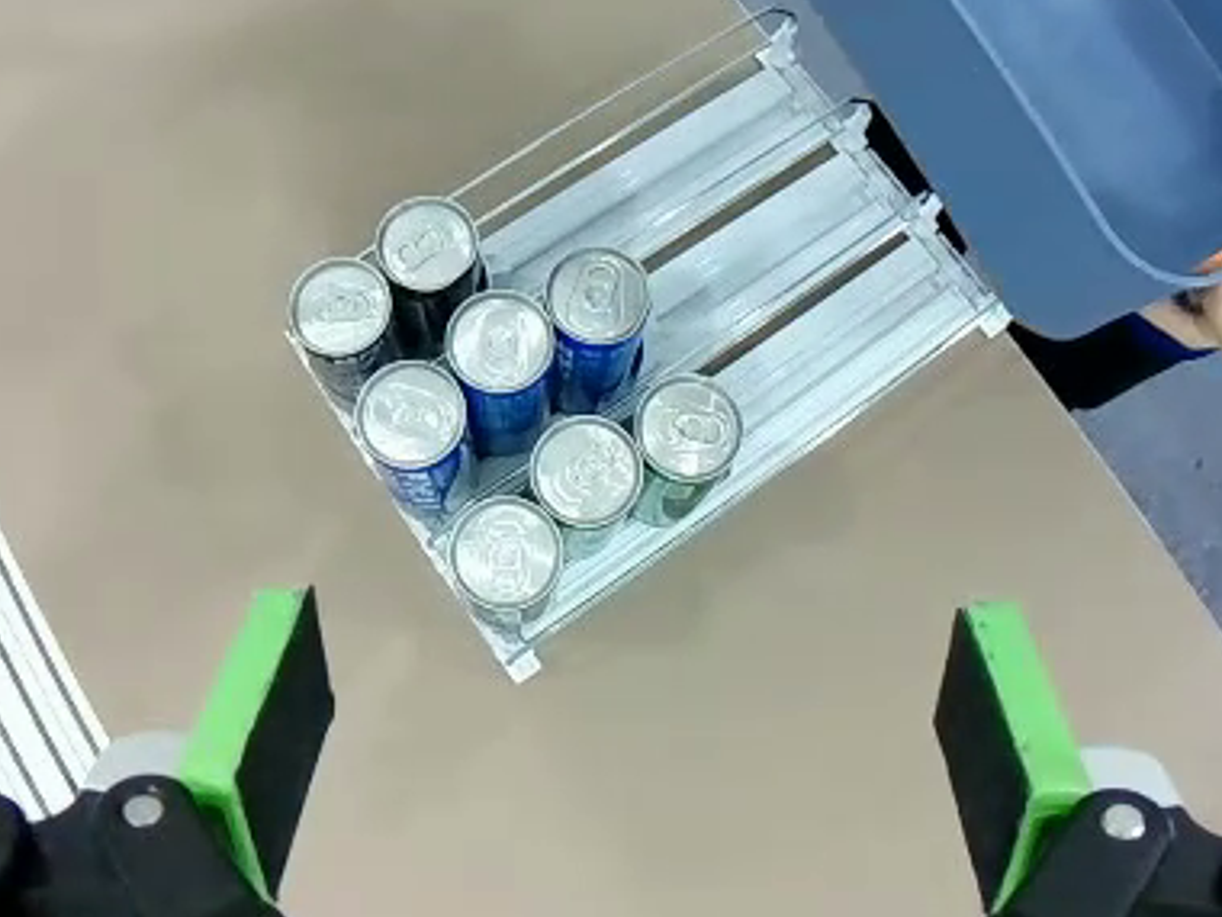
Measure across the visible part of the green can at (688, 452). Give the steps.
True span: about 4.3 cm
Opposite edges: (641, 452), (734, 452)
Span in the image = 734 - 641 = 93 px
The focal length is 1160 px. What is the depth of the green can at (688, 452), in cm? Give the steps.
Distance from the camera = focal length * true span / span in the image = 1160 * 4.3 / 93 = 53.6 cm
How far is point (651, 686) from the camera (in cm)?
62.8
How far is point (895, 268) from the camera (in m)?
0.719
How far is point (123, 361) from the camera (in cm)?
67.0
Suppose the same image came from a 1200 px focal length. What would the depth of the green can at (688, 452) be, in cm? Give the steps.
Distance from the camera = focal length * true span / span in the image = 1200 * 4.3 / 93 = 55.5 cm
